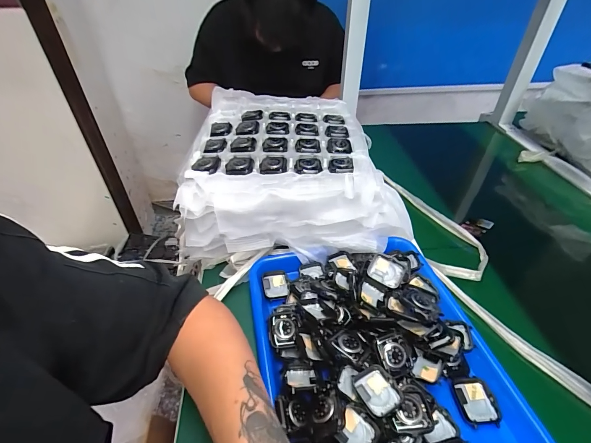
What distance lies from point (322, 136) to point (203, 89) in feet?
2.124

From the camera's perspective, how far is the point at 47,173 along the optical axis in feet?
3.677

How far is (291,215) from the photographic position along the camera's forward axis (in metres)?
0.446

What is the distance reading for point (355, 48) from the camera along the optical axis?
0.711 metres

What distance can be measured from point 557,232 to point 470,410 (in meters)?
0.592

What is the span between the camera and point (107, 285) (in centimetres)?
28.5

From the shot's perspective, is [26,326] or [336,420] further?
[336,420]

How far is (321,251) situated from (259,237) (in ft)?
0.309

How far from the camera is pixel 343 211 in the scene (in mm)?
429

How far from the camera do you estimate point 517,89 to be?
0.780 m

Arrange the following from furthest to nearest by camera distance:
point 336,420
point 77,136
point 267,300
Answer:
point 77,136, point 267,300, point 336,420

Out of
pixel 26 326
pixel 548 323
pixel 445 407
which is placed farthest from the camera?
pixel 548 323

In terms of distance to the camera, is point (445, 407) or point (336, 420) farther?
point (445, 407)

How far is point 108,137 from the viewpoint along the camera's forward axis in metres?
1.275

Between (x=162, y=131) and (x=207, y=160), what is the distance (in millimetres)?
1137

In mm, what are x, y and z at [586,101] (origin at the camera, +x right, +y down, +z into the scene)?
(596, -247, 654)

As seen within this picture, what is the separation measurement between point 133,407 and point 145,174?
1012mm

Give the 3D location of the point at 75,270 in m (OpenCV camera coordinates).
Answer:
(-0.189, 0.042, 0.274)

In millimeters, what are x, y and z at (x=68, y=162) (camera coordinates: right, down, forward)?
(-813, -213, 1143)

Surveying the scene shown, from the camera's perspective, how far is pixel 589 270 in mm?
1149

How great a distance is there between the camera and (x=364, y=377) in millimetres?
325

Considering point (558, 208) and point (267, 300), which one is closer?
point (267, 300)

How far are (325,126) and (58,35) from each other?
1.026m
